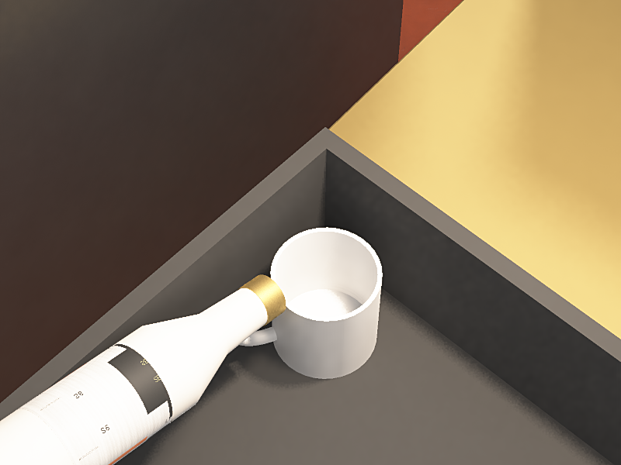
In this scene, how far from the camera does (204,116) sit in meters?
1.340

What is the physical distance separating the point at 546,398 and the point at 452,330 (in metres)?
0.083

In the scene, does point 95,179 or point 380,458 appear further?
point 95,179

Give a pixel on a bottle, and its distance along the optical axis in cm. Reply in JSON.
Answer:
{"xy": [135, 384], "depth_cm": 86.4}

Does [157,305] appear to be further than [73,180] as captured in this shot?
No

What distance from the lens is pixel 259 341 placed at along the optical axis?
101.4 cm

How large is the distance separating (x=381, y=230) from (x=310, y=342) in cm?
9.5

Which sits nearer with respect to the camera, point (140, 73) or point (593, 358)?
point (593, 358)

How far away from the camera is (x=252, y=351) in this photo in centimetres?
103.4

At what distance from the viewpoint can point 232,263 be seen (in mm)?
983

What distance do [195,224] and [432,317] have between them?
0.464 metres

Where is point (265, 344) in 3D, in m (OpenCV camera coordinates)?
(-0.033, 0.081, 1.038)

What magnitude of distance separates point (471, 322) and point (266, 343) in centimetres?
14.9

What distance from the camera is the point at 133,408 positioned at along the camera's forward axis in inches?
33.86

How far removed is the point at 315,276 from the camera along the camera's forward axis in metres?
1.044

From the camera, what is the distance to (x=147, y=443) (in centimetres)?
99.2

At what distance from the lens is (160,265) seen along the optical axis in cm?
143.6

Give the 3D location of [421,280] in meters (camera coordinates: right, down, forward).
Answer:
(0.078, 0.034, 1.015)
